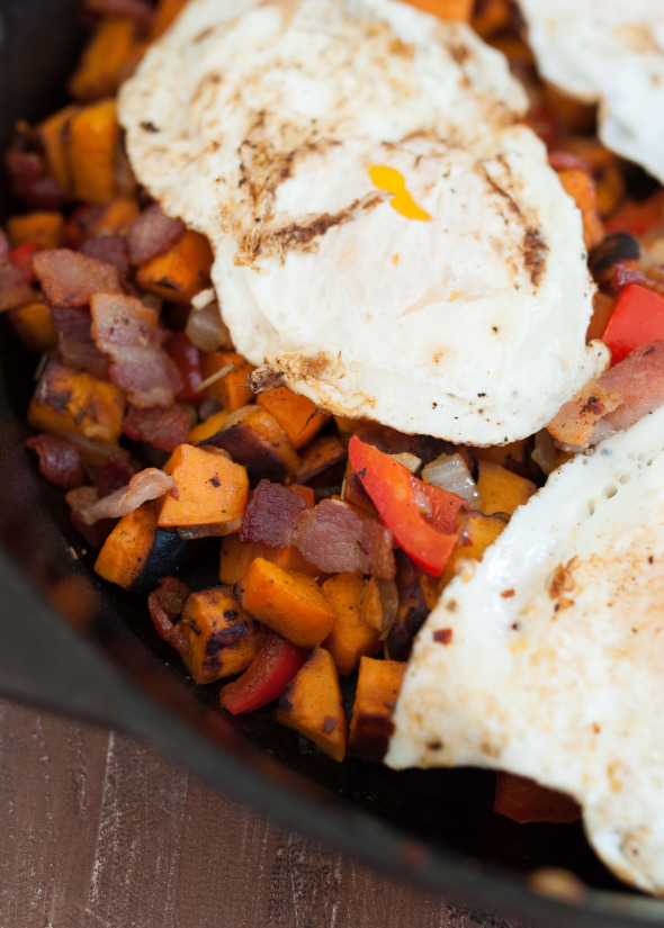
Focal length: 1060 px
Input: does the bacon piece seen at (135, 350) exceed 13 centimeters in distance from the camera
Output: Yes.
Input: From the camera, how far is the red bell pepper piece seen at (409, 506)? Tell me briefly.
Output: Maybe 19.8 centimeters.
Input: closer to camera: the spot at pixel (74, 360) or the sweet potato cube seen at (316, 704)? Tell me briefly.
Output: Should be the sweet potato cube seen at (316, 704).
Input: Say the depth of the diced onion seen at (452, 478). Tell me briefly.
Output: Close to 20.9 centimeters.
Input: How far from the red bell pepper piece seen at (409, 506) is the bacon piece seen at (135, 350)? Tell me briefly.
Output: Close to 6.8 centimeters.
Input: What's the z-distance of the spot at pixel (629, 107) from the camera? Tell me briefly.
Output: Around 26.1 centimeters.
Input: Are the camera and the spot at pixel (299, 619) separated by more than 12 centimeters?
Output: Yes.
